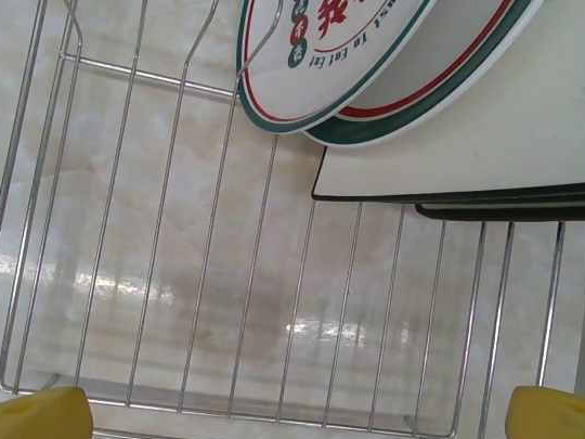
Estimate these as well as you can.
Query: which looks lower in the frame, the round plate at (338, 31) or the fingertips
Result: In the frame, the fingertips appear lower than the round plate at (338, 31).
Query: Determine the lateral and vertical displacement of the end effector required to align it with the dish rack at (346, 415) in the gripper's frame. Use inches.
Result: Move the gripper 1.3 in right and 6.3 in down.
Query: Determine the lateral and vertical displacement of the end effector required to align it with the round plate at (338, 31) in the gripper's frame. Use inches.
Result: Move the gripper 0.8 in right and 3.0 in up.
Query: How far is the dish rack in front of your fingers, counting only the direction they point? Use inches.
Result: 5.7 in more.
